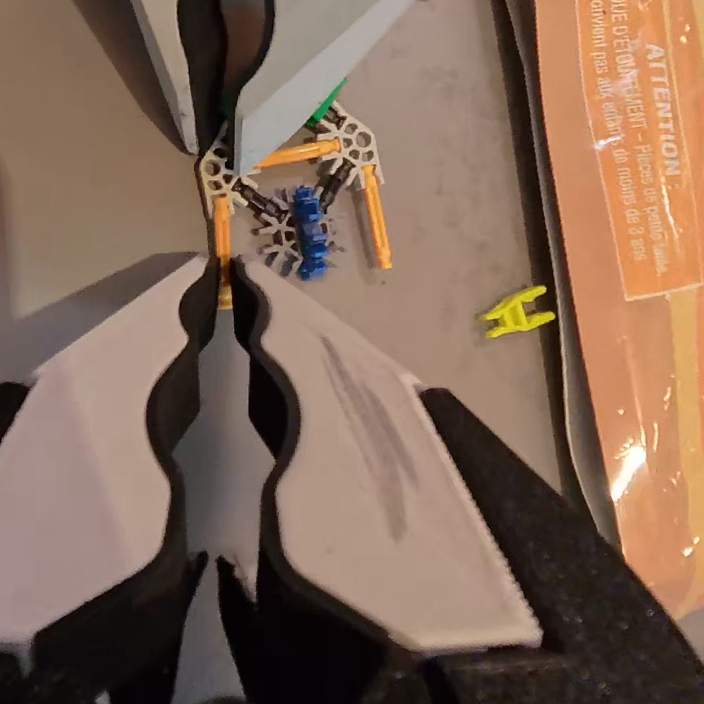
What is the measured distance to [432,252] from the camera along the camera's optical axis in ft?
0.586

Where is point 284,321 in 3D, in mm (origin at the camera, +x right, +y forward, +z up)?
(-12, 111, 5)

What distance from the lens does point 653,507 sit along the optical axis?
0.189 meters

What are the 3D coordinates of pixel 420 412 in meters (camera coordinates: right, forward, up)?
(0.008, 0.095, -0.008)

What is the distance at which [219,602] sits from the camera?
15.4cm

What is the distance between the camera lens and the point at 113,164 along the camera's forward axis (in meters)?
0.141

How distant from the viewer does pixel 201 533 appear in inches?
5.97

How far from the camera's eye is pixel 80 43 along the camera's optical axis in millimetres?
137

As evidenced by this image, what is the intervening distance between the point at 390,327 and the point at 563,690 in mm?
115

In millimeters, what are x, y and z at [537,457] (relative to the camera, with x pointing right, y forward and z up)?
(49, 194, -29)

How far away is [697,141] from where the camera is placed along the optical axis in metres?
0.203

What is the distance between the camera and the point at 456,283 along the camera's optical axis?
0.596 feet

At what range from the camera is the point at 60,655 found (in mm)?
59
